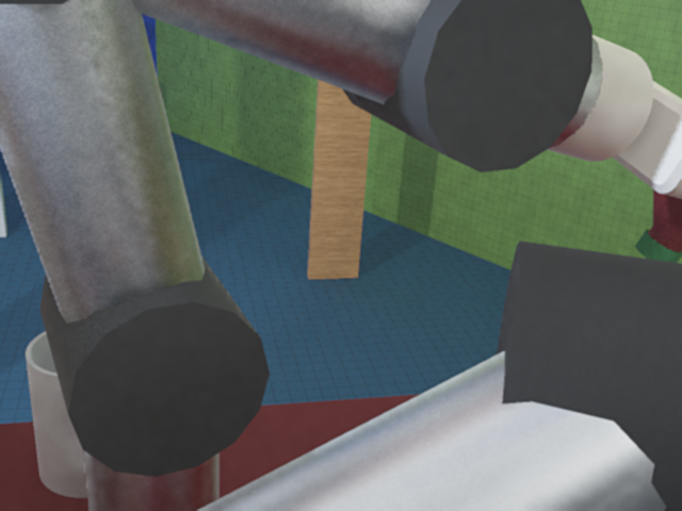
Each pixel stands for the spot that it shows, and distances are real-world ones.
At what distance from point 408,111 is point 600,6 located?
2467 millimetres

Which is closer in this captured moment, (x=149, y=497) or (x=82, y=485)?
(x=149, y=497)

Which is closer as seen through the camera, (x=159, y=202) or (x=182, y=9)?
(x=182, y=9)

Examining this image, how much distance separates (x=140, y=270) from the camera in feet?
1.119

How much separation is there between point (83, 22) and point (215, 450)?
20.2 centimetres

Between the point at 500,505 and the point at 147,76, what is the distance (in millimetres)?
215

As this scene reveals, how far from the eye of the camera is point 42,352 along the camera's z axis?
1.827 ft

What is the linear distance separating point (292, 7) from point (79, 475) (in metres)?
0.372

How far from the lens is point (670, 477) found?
0.227m

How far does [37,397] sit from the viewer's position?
52.7cm

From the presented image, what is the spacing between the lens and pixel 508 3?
33.6 centimetres

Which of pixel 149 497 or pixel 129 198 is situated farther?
pixel 149 497

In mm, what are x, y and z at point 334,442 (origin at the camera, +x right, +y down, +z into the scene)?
(-2, 57, 243)

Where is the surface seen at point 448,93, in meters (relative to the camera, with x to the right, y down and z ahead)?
(0.046, -0.070, 0.341)

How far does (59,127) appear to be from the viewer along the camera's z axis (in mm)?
304

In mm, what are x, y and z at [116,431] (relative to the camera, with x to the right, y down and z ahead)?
(-99, 78, 351)

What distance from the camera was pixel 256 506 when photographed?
220 millimetres

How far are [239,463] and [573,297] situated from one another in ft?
1.342

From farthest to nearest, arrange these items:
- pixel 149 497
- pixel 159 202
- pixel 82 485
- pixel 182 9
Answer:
1. pixel 82 485
2. pixel 149 497
3. pixel 159 202
4. pixel 182 9

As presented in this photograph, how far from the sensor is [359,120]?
2.674 meters

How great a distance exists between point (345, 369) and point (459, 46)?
2070 mm

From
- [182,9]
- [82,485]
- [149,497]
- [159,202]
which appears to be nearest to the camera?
[182,9]

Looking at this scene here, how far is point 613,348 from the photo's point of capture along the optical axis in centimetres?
23.0
